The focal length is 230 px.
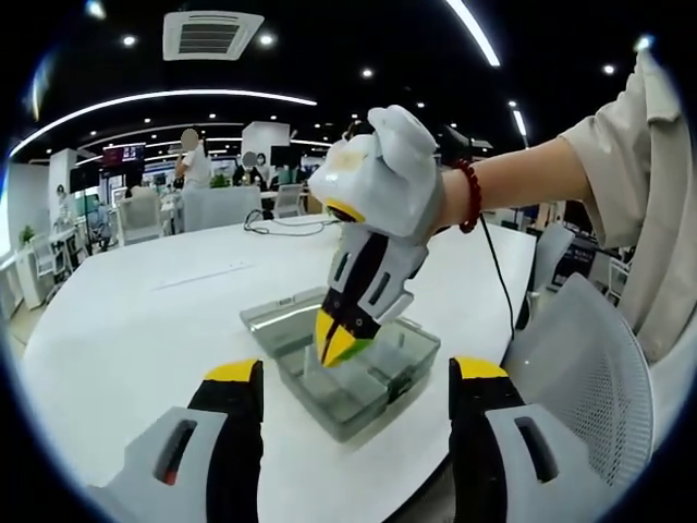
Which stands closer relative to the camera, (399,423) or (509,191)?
(509,191)

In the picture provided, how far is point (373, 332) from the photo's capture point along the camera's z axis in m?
0.169

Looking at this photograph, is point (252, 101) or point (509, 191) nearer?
point (509, 191)

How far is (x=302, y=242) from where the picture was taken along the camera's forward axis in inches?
30.87

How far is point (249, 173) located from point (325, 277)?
4.013 meters

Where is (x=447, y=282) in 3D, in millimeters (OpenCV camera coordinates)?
(225, 53, 522)

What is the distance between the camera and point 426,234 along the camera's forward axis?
0.150 meters

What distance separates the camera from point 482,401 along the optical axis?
0.230 ft

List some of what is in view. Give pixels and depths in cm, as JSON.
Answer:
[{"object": "box", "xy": [375, 381], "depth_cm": 24.5}]

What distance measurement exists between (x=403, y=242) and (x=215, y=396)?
5.57 inches

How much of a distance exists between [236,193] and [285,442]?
49.93 inches

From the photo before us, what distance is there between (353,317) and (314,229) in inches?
33.80

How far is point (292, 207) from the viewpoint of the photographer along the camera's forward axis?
10.080 feet

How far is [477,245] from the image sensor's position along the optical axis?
893 mm

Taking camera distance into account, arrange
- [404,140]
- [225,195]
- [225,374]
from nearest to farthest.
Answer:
1. [225,374]
2. [404,140]
3. [225,195]

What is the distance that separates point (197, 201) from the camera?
0.972 m

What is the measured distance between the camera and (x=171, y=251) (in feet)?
2.082

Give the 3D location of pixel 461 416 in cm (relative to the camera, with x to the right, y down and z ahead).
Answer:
(4.5, 6.5, 7.2)
